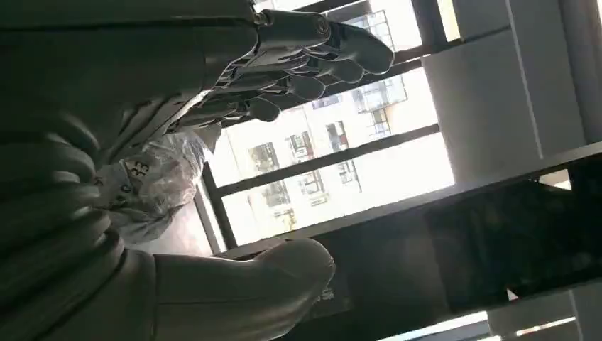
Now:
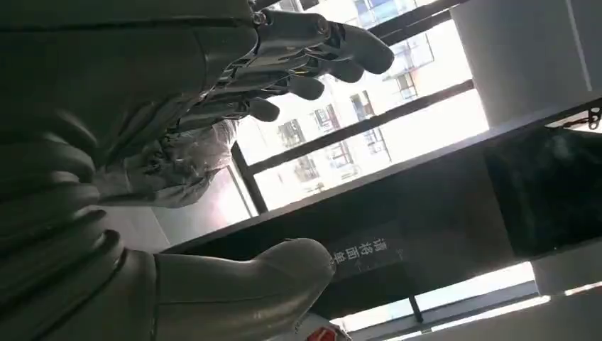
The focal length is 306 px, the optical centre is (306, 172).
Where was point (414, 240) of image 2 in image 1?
[359, 291]
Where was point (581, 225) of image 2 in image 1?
[508, 287]
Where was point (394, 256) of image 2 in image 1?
[339, 307]
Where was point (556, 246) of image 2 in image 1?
[487, 305]
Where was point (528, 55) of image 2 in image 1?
[490, 106]
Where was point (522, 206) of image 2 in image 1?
[458, 266]
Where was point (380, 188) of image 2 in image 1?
[330, 240]
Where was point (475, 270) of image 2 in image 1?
[415, 323]
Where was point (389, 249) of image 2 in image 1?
[336, 299]
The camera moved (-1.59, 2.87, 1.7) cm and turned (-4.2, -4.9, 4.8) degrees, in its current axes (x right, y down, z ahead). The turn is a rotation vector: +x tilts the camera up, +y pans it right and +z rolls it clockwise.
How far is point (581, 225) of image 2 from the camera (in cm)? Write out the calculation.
In image 1: (508, 287)
Lens distortion: small
Corrected for the turn = (508, 287) rotated by (4.2, 4.9, -4.8) degrees = (551, 250)
Parallax in x = 551 − 581 = -30 px
Pixels from centre = 551 − 306 = 245 px
Depth = (focal length × move right − pixels from centre × move ahead) / parallax = (306 × (-1.59) − 245 × 1.7) / (-30) = (-486.54 − 416.5) / (-30) = -903.04 / (-30) = 30.1 cm
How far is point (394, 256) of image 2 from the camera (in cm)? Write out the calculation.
In image 1: (339, 307)
Lens distortion: small
Corrected for the turn = (339, 307) rotated by (4.2, 4.9, -4.8) degrees = (375, 278)
Parallax in y = 278 − 256 = 22 px
Pixels from centre = 278 − 172 = 106 px
Depth = (focal length × move down − pixels from centre × move ahead) / parallax = (306 × 2.87 − 106 × 1.7) / 22 = (878.22 − 180.2) / 22 = 698.02 / 22 = 31.7 cm
